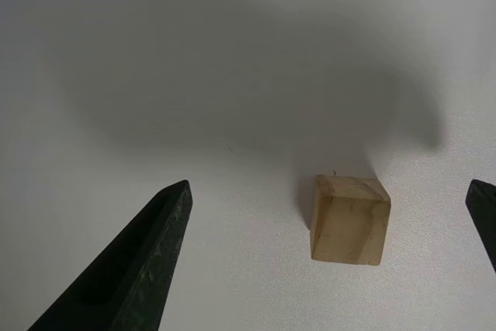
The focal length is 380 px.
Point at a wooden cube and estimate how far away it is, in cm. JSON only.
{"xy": [350, 219], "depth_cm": 13.0}
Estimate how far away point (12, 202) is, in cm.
15.6
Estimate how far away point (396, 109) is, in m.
0.142
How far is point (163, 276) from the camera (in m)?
0.097
